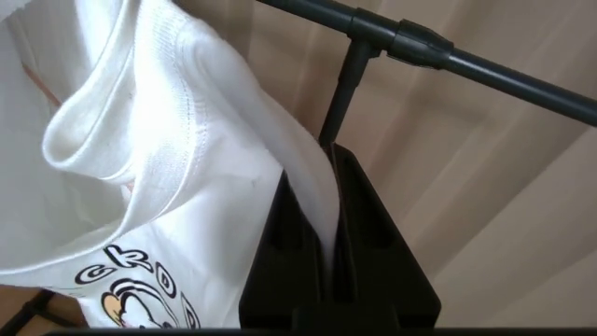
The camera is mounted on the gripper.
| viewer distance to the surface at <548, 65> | 43.7 cm |
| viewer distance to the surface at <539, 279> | 66.2 cm |
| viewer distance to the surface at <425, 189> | 64.2 cm |
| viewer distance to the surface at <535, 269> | 64.9 cm |
